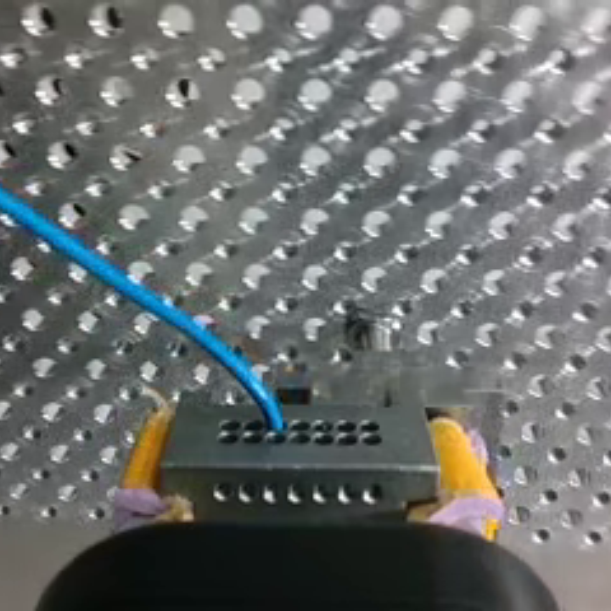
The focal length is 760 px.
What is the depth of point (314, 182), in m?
0.239
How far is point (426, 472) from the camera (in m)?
0.116
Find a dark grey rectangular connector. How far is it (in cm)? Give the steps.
Location: (344, 467)
Edge pixels: (167, 455), (436, 470)
Size in the image = sqrt((436 - 167)^2 + (470 - 455)^2) = 269 px
True size: about 4.2 cm
Depth = focal length * true size / size in the image = 760 * 4.2 / 269 = 11.9 cm
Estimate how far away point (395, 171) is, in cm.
23.6
